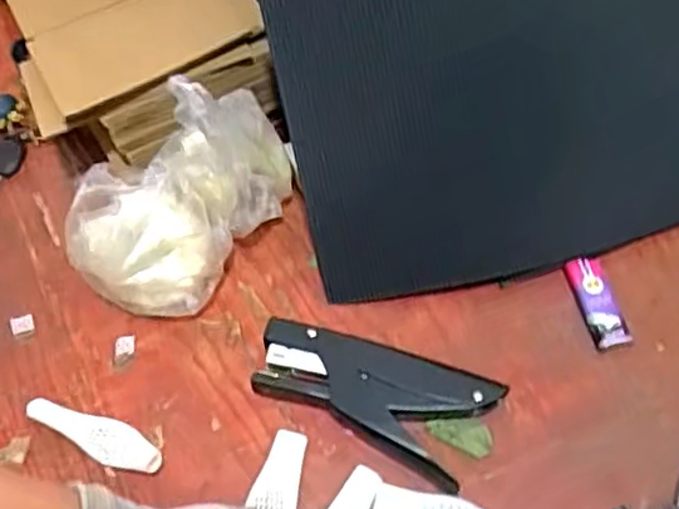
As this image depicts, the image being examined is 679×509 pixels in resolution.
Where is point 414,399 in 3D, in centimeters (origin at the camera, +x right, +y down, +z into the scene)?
(4.6, 8.9, 47.5)

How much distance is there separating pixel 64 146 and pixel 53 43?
9.9cm

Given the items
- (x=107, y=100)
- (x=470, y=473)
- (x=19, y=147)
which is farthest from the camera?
(x=19, y=147)

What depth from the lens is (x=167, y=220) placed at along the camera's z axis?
0.477 meters

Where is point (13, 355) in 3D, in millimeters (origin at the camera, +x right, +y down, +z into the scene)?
(-224, 69, 528)

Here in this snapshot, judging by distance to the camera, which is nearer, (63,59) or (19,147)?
(63,59)

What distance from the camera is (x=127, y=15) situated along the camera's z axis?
0.558 m

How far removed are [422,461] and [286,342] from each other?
112 mm

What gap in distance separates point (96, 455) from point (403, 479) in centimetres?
18.6

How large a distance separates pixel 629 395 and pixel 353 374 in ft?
0.566

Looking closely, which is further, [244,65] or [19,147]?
[19,147]

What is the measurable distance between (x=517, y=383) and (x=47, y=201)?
1.246 feet

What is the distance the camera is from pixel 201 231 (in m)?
0.489

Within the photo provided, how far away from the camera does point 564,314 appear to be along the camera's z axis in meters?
0.518

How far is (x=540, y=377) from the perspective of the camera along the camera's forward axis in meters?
0.499

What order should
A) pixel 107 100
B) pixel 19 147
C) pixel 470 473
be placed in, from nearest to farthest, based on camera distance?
1. pixel 470 473
2. pixel 107 100
3. pixel 19 147

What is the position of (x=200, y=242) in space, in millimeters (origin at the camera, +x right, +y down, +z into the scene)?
(-89, -8, 492)

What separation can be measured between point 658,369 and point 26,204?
46.7 centimetres

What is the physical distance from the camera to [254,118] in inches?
20.27

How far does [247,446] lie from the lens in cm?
48.3

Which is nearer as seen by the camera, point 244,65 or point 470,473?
point 470,473

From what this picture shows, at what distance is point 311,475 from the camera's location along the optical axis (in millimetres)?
468

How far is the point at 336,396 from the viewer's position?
48.0 centimetres
